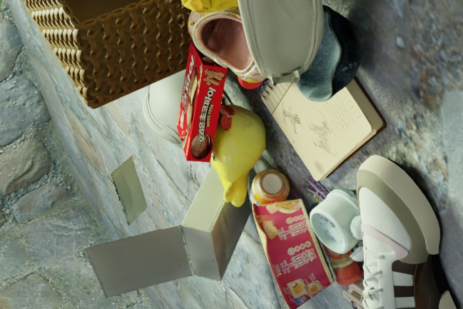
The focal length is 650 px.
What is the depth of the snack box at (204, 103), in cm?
102.2
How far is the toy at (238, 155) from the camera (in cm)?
107.4
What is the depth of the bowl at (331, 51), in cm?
73.4
